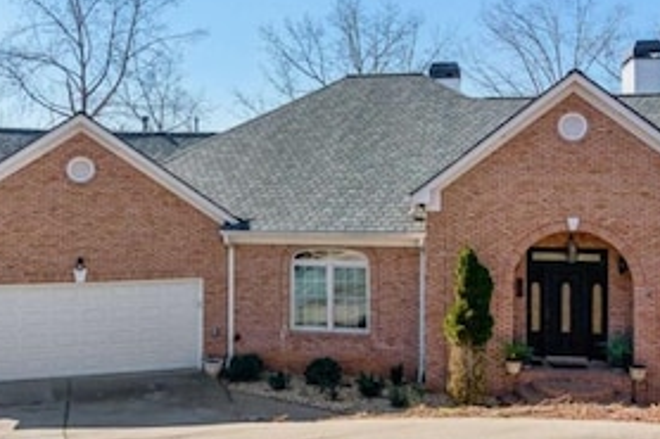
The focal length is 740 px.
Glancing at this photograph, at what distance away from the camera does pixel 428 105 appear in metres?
19.7

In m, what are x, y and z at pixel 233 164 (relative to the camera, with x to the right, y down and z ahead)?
(-2.41, -1.40, 18.74)

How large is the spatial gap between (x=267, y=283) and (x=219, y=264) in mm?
1102

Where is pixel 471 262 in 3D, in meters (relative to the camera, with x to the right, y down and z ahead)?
(2.64, 0.78, 13.82)

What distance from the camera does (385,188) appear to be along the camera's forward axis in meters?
16.7

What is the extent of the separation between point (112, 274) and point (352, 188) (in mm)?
5498

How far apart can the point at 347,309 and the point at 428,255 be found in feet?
7.70

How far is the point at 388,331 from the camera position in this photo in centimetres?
1534

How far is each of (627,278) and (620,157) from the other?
96.8 inches

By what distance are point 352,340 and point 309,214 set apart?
9.25ft

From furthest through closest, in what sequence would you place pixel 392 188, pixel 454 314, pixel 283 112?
pixel 283 112 → pixel 392 188 → pixel 454 314

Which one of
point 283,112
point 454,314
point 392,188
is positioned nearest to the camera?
point 454,314

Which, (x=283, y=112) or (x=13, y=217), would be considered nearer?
(x=13, y=217)

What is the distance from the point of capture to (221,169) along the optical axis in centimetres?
1864

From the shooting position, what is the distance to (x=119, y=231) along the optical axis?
15.4 metres

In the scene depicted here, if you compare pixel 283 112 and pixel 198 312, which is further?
pixel 283 112

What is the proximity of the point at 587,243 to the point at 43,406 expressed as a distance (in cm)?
1057

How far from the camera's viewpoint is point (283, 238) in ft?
51.4

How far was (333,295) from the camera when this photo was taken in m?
15.8

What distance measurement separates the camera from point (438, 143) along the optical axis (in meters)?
18.1

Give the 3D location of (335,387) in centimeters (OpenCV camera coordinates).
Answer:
(13, 327, 1462)

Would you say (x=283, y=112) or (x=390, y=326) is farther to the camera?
(x=283, y=112)

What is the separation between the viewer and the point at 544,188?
552 inches
